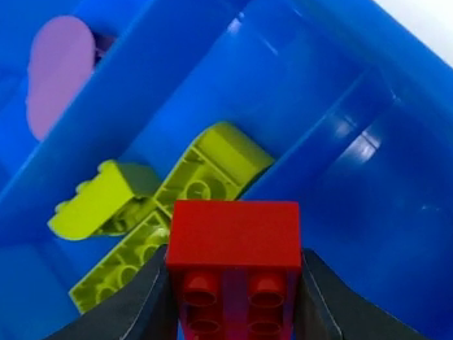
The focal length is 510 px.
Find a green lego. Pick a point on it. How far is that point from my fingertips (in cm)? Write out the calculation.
Where the fingertips would meet: pixel (236, 258), depth ≈ 14.9 cm
Green lego: pixel (110, 204), depth ≈ 22.9 cm
Ahead = object depth - fingertip depth = 22.9 - 14.9 = 8.0 cm
Right of the fingertips ≈ -5.8 cm
Down from the fingertips ≈ -1.3 cm
Straight-line distance = √(ahead² + right² + down²) = √(8.0² + (-5.8)² + (-1.3)²) = 10.0 cm
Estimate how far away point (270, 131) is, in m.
0.235
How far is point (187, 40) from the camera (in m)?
0.229
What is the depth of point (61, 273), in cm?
26.3
